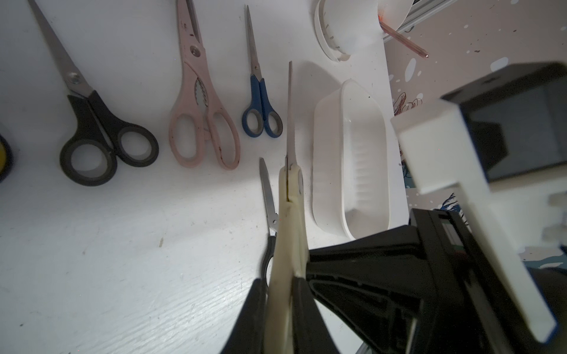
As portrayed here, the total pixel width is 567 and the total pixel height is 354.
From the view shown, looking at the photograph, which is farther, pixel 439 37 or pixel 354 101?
pixel 439 37

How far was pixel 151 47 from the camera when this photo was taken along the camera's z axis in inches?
7.61

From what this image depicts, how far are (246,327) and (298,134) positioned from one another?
0.920ft

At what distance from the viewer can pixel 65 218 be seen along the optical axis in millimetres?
145

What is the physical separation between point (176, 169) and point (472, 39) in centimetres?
79.1

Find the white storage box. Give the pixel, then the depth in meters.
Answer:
(350, 147), 0.415 meters

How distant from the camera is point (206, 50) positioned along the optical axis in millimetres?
231

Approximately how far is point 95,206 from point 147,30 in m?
0.160

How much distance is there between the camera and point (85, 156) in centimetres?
15.5

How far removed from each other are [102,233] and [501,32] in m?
0.868

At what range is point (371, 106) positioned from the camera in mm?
375

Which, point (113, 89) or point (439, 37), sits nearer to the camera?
point (113, 89)

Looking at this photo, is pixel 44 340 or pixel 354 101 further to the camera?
pixel 354 101

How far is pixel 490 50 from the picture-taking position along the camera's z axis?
1.701 feet

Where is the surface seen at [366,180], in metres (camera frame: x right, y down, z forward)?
(0.169, 0.013, 0.389)

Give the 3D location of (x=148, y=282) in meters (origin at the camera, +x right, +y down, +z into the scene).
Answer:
(-0.114, 0.090, 0.173)

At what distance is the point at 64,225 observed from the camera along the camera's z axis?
14.4 centimetres

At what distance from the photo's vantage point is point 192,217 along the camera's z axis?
20.2 cm
